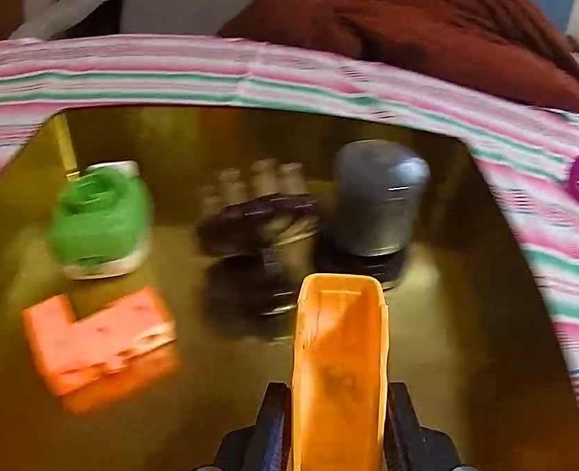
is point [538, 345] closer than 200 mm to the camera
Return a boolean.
True
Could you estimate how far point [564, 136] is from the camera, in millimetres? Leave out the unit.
455
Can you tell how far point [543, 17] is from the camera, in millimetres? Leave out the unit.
537
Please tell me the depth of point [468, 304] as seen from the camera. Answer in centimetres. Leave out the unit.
22
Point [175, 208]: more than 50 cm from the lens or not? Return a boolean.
False
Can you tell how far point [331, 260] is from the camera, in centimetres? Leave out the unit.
22
